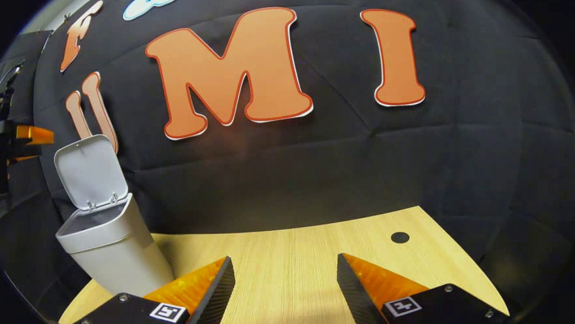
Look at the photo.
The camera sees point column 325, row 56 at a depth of 0.461 metres.
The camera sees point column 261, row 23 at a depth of 0.415 metres.
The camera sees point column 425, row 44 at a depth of 0.434 metres.
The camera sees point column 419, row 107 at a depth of 0.513 metres.
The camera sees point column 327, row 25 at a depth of 0.425 metres.
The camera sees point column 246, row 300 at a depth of 0.421 metres.
